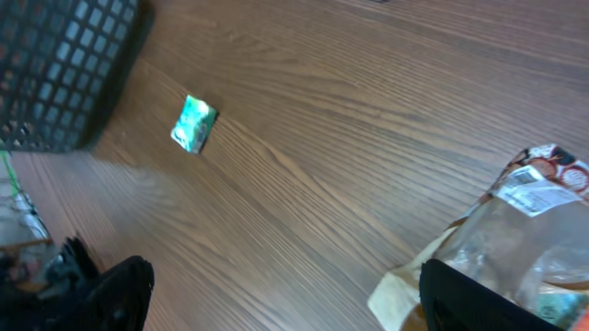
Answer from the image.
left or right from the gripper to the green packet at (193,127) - Left.
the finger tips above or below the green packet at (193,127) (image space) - Below.
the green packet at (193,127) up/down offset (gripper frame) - Down by 6 centimeters.
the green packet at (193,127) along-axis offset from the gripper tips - 35 centimeters.
